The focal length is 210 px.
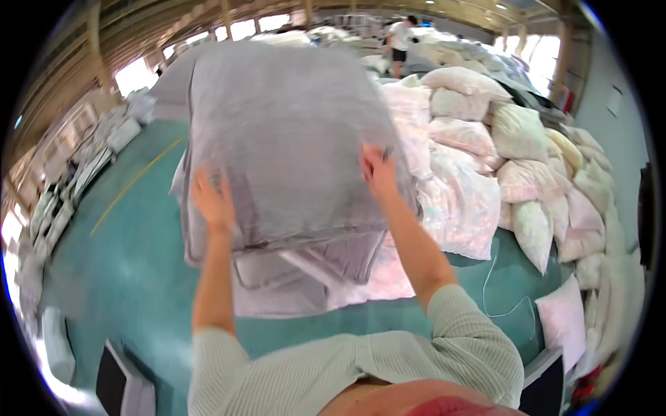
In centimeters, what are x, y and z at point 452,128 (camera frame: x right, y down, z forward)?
(111.5, -80.4, 158.5)

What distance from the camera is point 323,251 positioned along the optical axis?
86.2 cm

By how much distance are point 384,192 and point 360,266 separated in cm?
54.5

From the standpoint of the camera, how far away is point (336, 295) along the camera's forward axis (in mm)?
1422

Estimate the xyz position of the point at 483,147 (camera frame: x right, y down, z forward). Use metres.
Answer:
(1.459, -0.661, 1.563)

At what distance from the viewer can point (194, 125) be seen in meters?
0.49

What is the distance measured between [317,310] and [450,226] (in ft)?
3.61

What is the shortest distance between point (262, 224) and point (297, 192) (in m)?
0.12

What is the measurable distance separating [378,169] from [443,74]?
224.0 centimetres

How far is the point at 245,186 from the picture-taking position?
47.1cm

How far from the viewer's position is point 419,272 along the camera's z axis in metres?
0.36

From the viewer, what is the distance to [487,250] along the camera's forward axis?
1.46m

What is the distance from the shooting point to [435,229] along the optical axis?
139.4 cm

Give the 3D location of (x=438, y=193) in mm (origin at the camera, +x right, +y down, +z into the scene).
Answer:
(765, -166, 1369)

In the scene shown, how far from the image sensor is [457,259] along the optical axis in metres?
1.59

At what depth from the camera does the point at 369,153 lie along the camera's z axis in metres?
0.41
